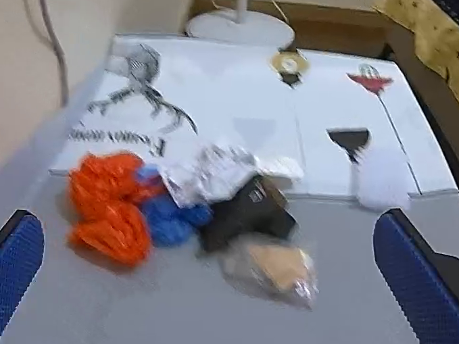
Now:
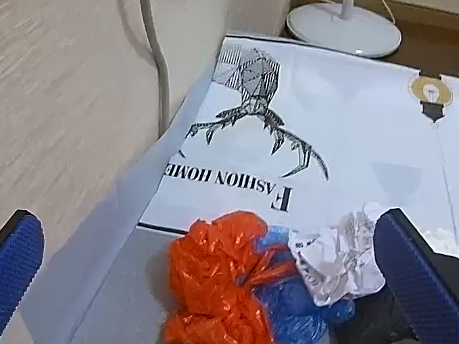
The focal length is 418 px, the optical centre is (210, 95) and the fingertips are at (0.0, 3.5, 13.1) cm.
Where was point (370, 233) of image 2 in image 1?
[223, 160]
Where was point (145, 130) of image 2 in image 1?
[50, 102]
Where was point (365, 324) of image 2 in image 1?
[221, 224]
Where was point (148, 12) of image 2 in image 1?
[46, 12]
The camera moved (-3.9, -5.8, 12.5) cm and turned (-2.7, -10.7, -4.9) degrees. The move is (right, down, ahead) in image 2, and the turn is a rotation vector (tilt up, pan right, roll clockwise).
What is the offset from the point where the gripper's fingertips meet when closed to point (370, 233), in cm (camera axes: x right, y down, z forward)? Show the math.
In image 1: (223, 160)
Lens distortion: too large to triangulate
Estimated depth ≈ 28.6 cm
Right of the camera ≈ 12.0 cm
Down from the camera ≈ 10.4 cm
Offset = (right, down, depth) - fingertips = (12.0, 10.4, 28.6) - (0.0, 3.5, 13.1) = (12.0, 6.9, 15.5) cm
Between the fingers? no
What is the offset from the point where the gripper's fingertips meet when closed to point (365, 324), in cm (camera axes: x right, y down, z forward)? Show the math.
In image 1: (221, 224)
Lens distortion: too large to triangulate
Estimated depth ≈ 24.8 cm
Right of the camera ≈ 10.9 cm
Down from the camera ≈ 16.2 cm
Offset = (right, down, depth) - fingertips = (10.9, 16.2, 24.8) - (0.0, 3.5, 13.1) = (10.9, 12.7, 11.7) cm
Between the fingers? no
